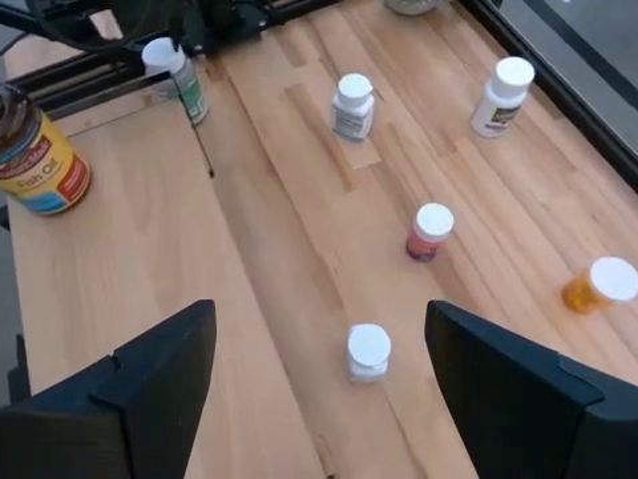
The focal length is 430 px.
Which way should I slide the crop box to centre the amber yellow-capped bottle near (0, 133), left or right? left
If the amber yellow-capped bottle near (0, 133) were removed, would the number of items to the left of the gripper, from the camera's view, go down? yes
